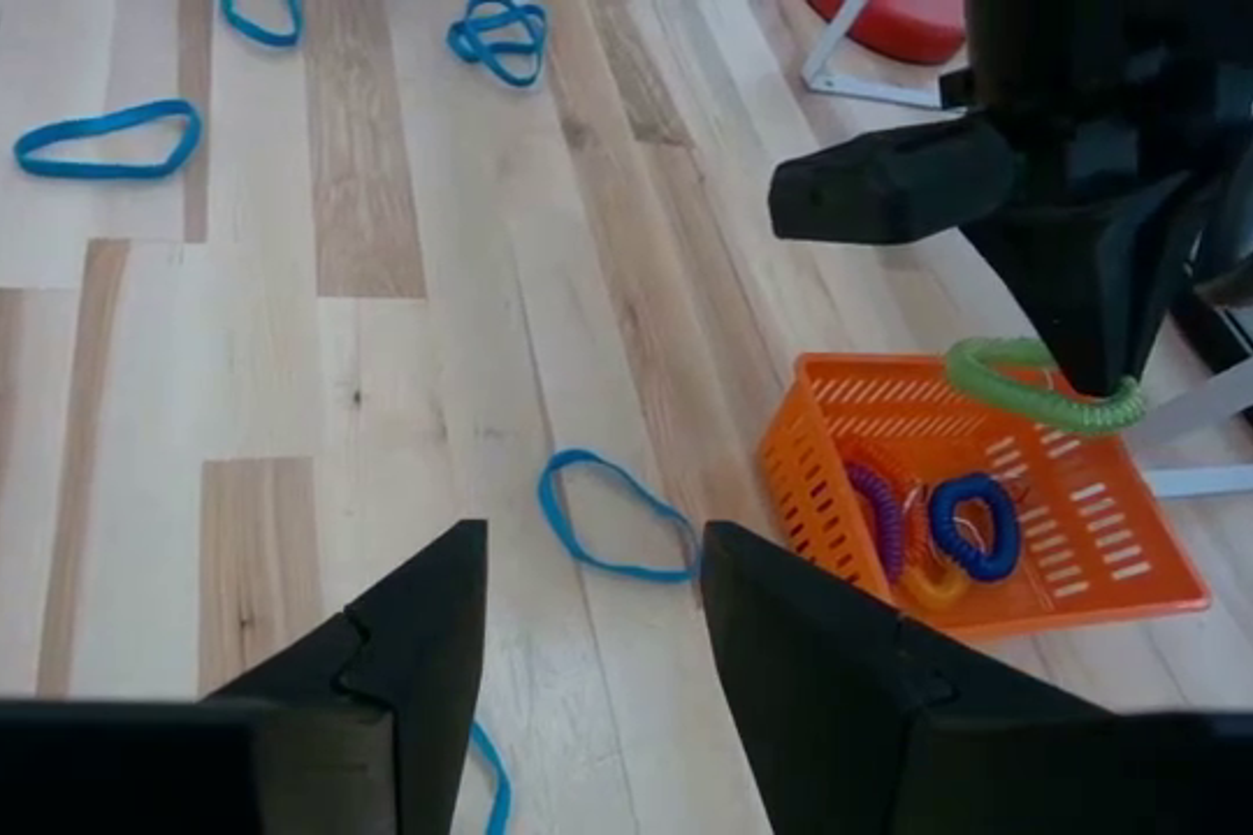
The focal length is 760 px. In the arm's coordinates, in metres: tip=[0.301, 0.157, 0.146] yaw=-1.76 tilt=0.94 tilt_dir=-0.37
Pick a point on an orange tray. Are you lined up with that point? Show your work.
Orange tray: at (1105, 571)
Where the gripper would land, going straight down: (434, 739)
Gap right in the image ~ 0.276 m
Gap up in the image ~ 0.074 m
Image right, in the arm's axes = (cos(yaw), sin(yaw)) = (cos(-1.76), sin(-1.76)) = (-0.188, -0.982)
Image up, in the arm's axes = (-sin(yaw), cos(yaw)) = (0.982, -0.188)
Move = gap right * image right + gap up * image up = 0.276 * (-0.188, -0.982) + 0.074 * (0.982, -0.188) = (0.021, -0.285) m
New position = tip + move = (0.301, 0.157) + (0.021, -0.285) = (0.322, -0.128) m
Length of the move = sqrt(0.021**2 + (-0.285)**2) = 0.286 m
Lined up (within 0.02 m)? 0.286 >= 0.02, so no
